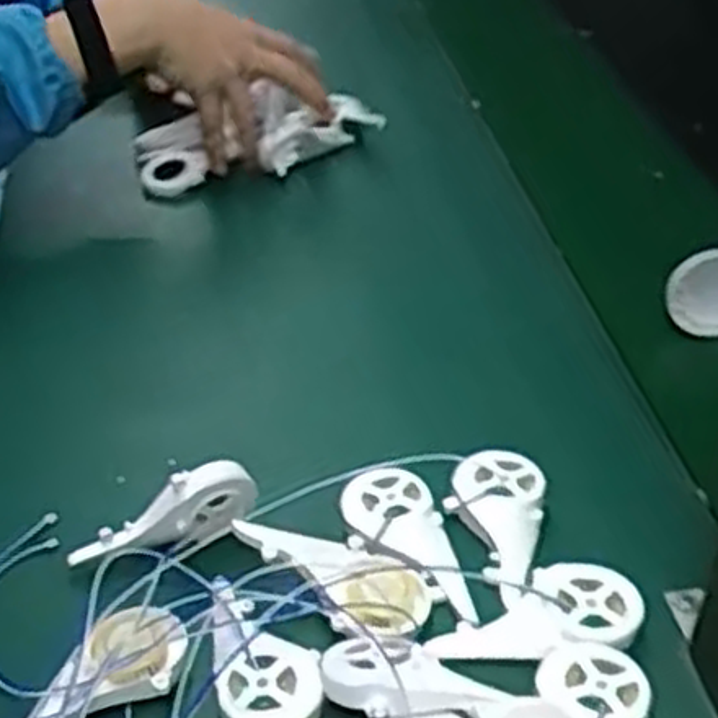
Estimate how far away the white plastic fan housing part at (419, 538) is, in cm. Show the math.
Edges: (339, 503), (479, 620)
Actual size ≈ 8.6 cm
Size in pixels = √((479 − 339)² + (620 − 503)²) = 182 px
Focal length ≈ 1100 px
Distance from the camera = focal length × actual size ÷ size in pixels = 1100 × 8.6 ÷ 182 = 52.0 cm
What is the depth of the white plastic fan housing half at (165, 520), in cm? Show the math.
Edges: (76, 567), (216, 460)
Actual size ≈ 8.5 cm
Size in pixels = √((216 − 76)² + (567 − 460)²) = 176 px
Distance from the camera = focal length × actual size ÷ size in pixels = 1100 × 8.5 ÷ 176 = 53.1 cm
